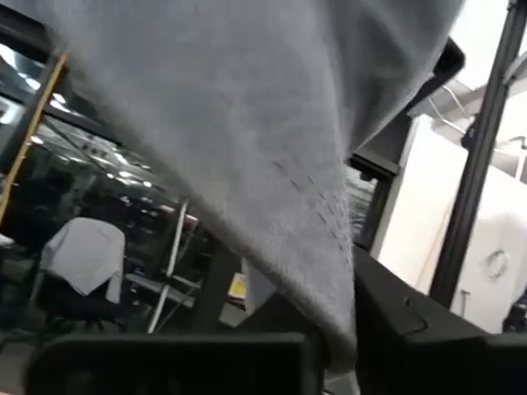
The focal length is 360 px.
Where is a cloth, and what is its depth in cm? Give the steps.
Pixel: (85, 250)
Opposite edges: (77, 291), (94, 220)
Size in pixels = sqrt((94 - 77)**2 + (291 - 220)**2) = 73 px
True size ~ 55.4 cm
Depth = focal length * true size / size in pixels = 360 * 55.4 / 73 = 273.2 cm
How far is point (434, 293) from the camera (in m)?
0.597
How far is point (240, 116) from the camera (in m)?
0.078
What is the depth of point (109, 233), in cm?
281.7
